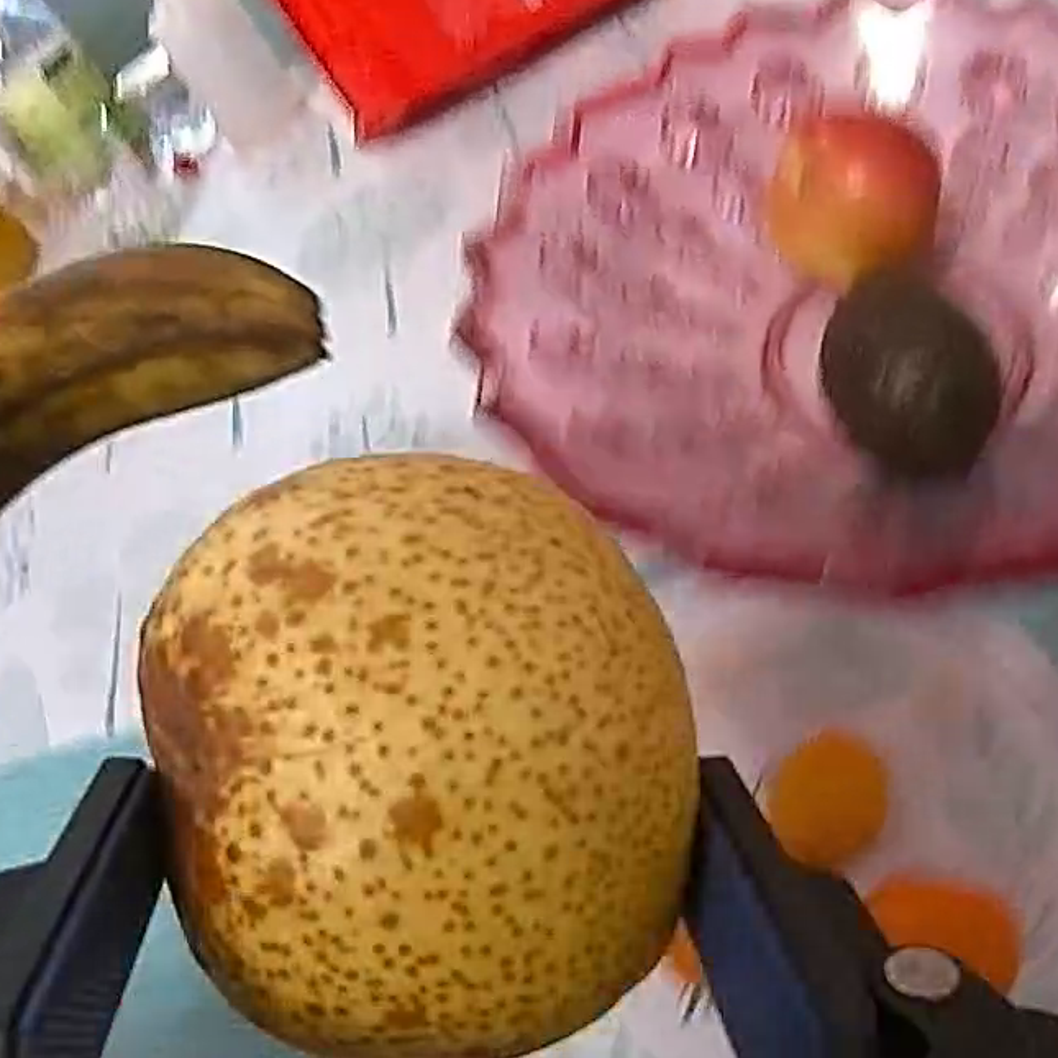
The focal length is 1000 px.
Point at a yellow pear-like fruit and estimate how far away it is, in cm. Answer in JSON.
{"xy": [415, 702], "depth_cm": 9.4}
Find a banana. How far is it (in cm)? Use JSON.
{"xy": [97, 348], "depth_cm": 15.2}
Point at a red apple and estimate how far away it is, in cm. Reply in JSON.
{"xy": [853, 199], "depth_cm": 29.3}
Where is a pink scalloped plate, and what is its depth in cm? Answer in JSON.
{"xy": [635, 325], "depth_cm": 34.0}
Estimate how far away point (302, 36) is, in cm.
50.0
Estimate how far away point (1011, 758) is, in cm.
22.9
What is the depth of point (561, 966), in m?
0.092
